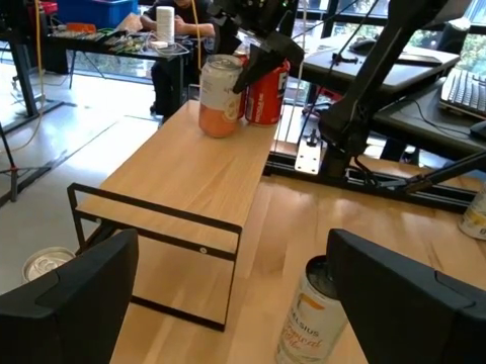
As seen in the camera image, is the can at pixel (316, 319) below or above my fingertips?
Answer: below
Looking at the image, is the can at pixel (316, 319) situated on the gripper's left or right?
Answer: right
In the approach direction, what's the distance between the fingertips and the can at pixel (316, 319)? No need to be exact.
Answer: 15 cm
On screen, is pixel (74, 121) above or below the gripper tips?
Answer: above
